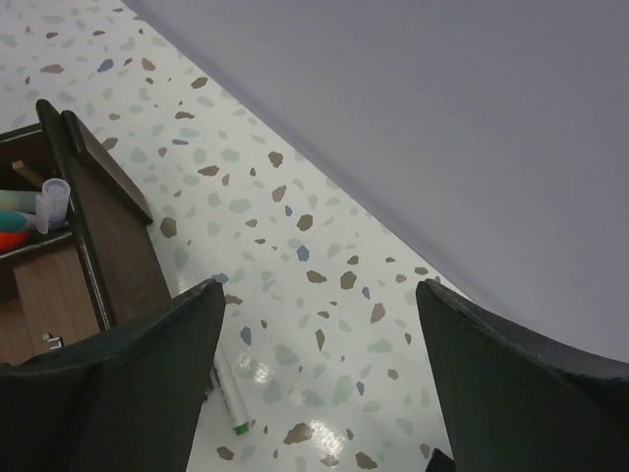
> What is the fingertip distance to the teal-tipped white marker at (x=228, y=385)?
21cm.
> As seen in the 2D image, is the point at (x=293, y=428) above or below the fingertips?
Below.
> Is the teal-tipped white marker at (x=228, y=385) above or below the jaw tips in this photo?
Below.
